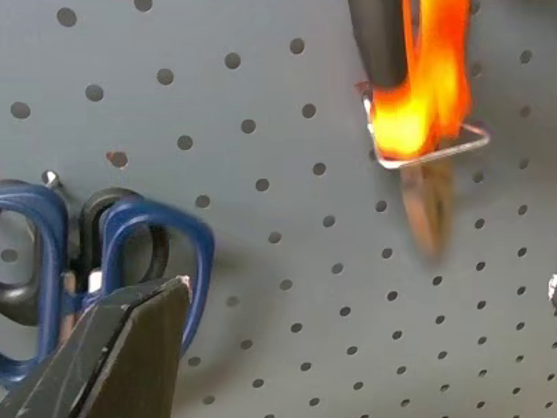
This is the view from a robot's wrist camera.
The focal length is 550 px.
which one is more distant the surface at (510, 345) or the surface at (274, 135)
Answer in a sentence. The surface at (510, 345) is more distant.
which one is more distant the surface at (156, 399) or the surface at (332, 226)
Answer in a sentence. The surface at (332, 226) is more distant.
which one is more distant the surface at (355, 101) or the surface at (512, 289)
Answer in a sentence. The surface at (512, 289) is more distant.
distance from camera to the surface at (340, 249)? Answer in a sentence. The depth is 25.9 cm.
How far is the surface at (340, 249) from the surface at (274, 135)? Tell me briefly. Approximately 6.5 cm.
